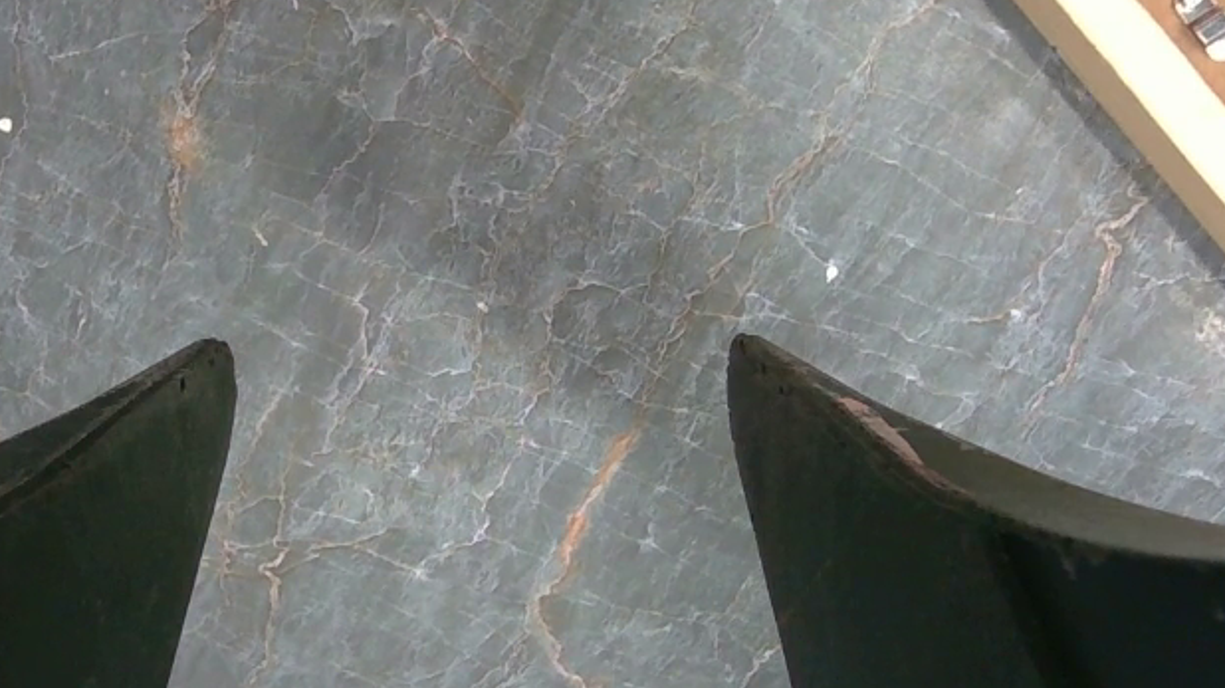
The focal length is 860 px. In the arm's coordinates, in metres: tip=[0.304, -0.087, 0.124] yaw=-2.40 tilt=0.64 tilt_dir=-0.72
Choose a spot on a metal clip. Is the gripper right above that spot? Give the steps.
Metal clip: pixel (1212, 24)
Going straight down, the gripper lands at: (511, 217)
Error right in the image ≈ 0.187 m
Error up in the image ≈ 0.056 m
Image right, in the arm's axes = (cos(yaw), sin(yaw)) = (cos(-2.40), sin(-2.40)) = (-0.737, -0.675)
Image up, in the arm's axes = (-sin(yaw), cos(yaw)) = (0.675, -0.737)
Move = error right × image right + error up × image up = 0.187 × (-0.737, -0.675) + 0.056 × (0.675, -0.737) = (-0.100, -0.167) m
Goal = tip + move = (0.304, -0.087) + (-0.100, -0.167) = (0.204, -0.254) m
Length of the move = √((-0.100)² + (-0.167)²) = 0.195 m
Lined up (within 0.02 m)? 0.195 ≥ 0.02, so no
